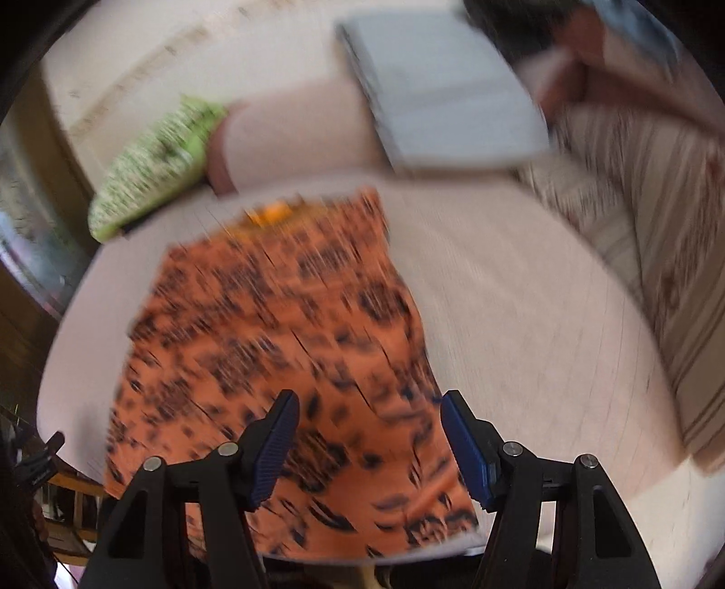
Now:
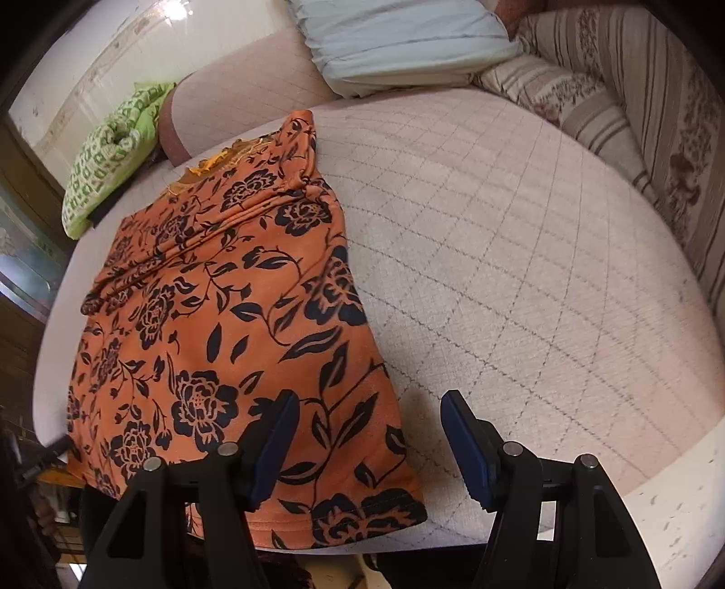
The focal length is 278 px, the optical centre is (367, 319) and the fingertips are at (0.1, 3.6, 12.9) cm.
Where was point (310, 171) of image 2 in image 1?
[386, 263]
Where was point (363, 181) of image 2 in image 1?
[428, 276]
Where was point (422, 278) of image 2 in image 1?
[476, 374]
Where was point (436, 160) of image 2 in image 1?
[483, 264]
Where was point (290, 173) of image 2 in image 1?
[367, 260]
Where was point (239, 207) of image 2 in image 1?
[319, 282]
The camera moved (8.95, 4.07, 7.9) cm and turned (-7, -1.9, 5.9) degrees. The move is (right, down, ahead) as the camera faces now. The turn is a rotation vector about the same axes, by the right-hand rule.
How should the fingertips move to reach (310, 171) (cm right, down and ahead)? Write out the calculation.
In image 1: (386, 263)
Lens distortion: too large to triangulate
Depth ≈ 27.5 cm
Right of the camera ≈ -6.4 cm
Down from the camera ≈ -16.6 cm
From the fingertips = (right, down, depth) - fingertips = (-6.4, -16.6, 27.5) - (0.1, 3.6, 12.9) = (-6.5, -20.2, 14.6) cm
Between the fingers? no
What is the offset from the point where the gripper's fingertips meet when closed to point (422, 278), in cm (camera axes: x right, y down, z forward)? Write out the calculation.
In image 1: (476, 374)
Lens distortion: too large to triangulate
Depth ≈ 19.8 cm
Right of the camera ≈ 4.1 cm
Down from the camera ≈ -3.0 cm
From the fingertips = (right, down, depth) - fingertips = (4.1, -3.0, 19.8) - (0.1, 3.6, 12.9) = (4.0, -6.6, 6.9) cm
Between the fingers? no
